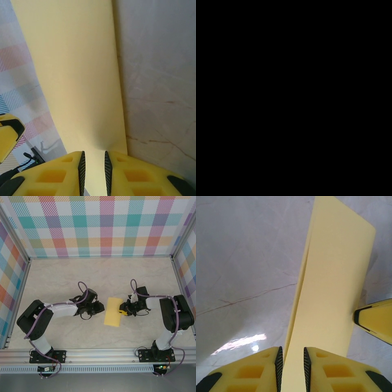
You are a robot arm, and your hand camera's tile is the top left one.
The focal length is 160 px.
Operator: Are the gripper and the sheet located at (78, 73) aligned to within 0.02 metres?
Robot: nope
